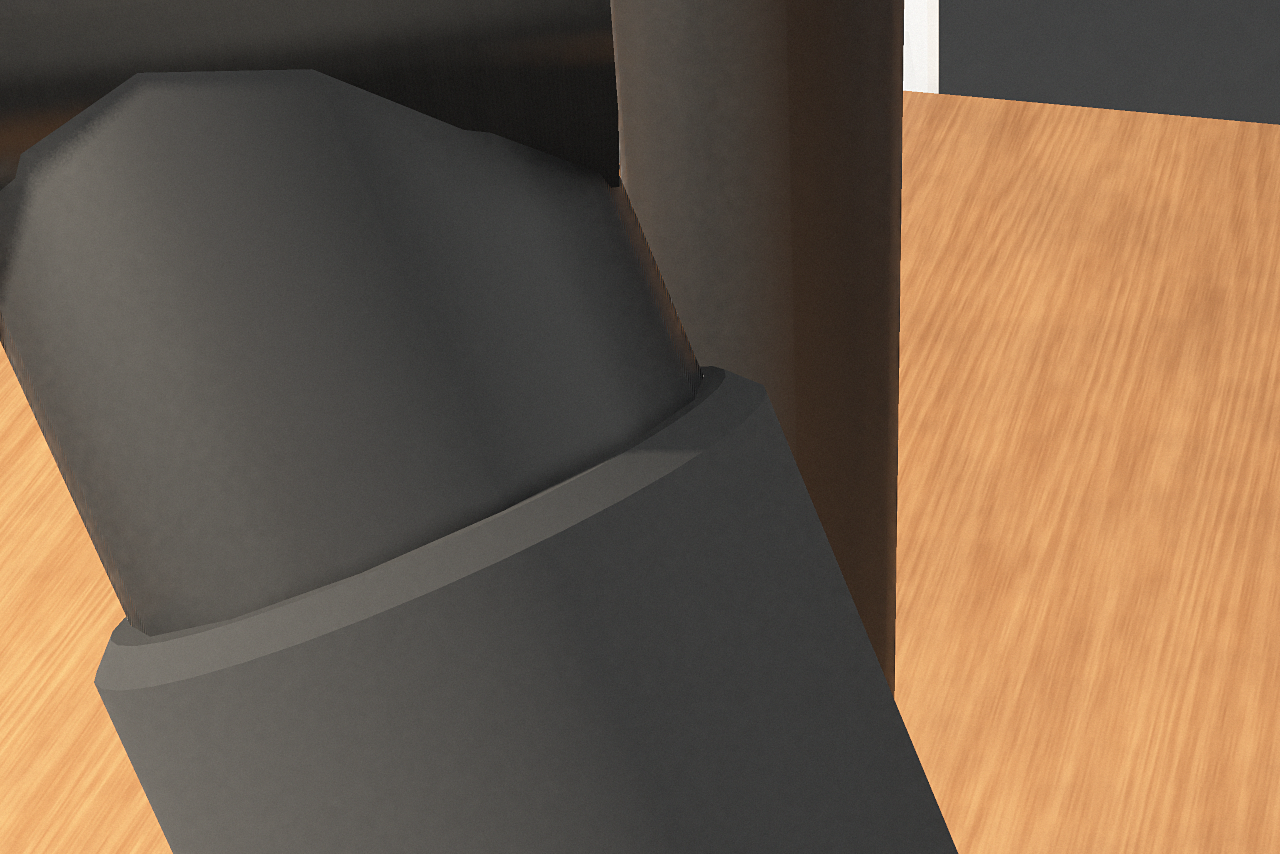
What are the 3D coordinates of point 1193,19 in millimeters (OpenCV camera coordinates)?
(621, -457, 2911)

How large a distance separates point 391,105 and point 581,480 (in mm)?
36

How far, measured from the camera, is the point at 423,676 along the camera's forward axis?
219 millimetres

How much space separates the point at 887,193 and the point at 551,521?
1.091ft

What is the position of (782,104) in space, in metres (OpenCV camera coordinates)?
(0.028, -0.063, 0.509)

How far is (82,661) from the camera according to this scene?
1.12 metres

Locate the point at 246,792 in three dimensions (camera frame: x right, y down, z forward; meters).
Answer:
(-0.034, 0.032, 0.227)

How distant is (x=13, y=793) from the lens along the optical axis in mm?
1056

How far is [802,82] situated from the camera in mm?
507

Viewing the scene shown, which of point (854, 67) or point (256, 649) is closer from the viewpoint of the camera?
point (256, 649)

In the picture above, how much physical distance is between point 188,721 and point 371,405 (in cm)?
3.3

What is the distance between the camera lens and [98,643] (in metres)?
1.13

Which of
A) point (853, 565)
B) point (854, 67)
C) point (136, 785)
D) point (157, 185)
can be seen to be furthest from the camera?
point (136, 785)

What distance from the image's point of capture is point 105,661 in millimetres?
244

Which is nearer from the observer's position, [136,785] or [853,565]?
[853,565]

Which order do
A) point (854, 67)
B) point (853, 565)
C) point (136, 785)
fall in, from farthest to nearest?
point (136, 785)
point (853, 565)
point (854, 67)

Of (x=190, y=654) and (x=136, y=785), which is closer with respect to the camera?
(x=190, y=654)

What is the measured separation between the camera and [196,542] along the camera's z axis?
22.7cm

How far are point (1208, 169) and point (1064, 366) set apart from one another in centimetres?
20.0

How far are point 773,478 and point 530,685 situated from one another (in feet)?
0.11

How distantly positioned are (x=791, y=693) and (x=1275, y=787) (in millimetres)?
818

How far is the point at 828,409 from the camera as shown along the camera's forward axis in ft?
1.87

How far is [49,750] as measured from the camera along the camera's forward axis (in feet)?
3.53
